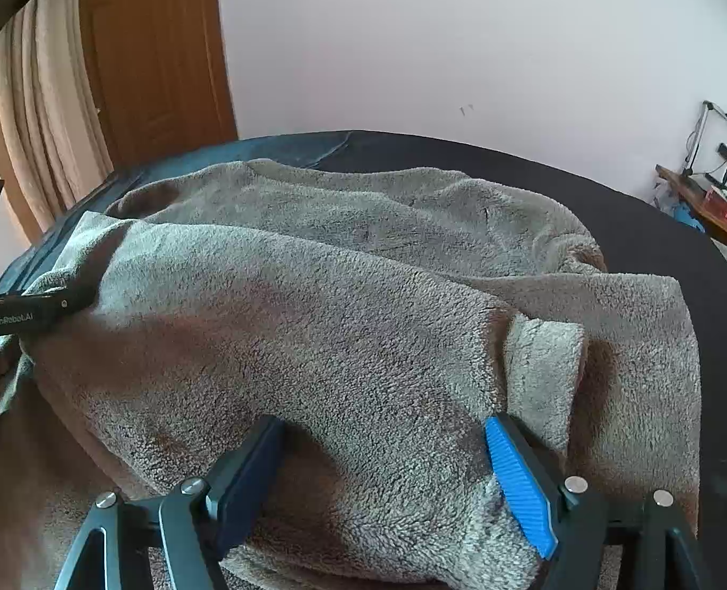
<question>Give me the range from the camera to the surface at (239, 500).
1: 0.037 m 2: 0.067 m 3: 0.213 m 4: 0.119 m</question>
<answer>2</answer>
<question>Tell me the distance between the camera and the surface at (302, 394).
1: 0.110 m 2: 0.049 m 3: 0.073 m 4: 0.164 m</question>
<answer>1</answer>
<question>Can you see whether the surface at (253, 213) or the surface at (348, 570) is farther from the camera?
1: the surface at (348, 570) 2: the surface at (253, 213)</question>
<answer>2</answer>
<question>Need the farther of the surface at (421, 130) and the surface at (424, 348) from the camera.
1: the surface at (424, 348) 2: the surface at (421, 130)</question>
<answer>2</answer>
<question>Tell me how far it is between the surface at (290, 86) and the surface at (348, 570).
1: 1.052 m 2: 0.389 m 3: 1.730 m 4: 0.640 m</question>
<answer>3</answer>
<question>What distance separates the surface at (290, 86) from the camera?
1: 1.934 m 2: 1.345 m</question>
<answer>2</answer>
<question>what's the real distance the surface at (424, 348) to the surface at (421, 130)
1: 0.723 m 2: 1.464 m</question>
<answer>2</answer>
